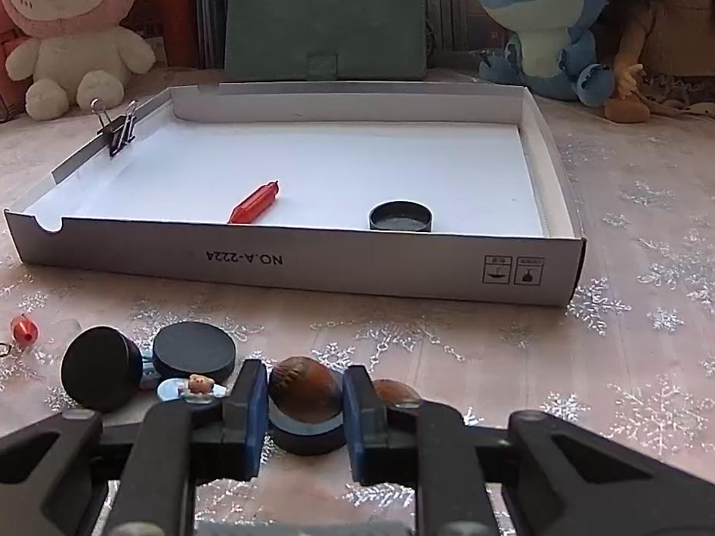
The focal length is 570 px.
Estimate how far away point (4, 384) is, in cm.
22.0
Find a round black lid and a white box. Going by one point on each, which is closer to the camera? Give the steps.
Round black lid: at (186, 350), depth ≈ 21.6 cm
White box: at (471, 152), depth ≈ 37.8 cm
Comparison: 21.6 < 37.8
Closer: round black lid
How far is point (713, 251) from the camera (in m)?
0.26
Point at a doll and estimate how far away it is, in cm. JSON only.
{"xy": [681, 12], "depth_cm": 41.1}
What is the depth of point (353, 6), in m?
0.56
